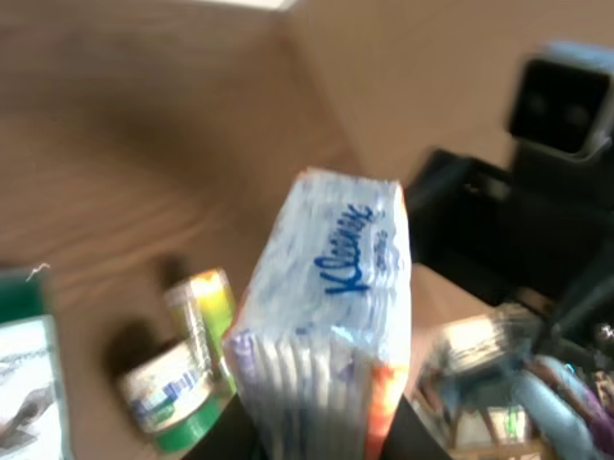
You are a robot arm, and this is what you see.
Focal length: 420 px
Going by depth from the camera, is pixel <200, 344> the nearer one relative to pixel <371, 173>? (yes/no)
Yes.

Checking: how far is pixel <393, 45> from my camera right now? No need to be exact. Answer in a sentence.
Pixel <393, 45> sits about 33 inches away.

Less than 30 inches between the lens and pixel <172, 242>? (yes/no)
Yes.

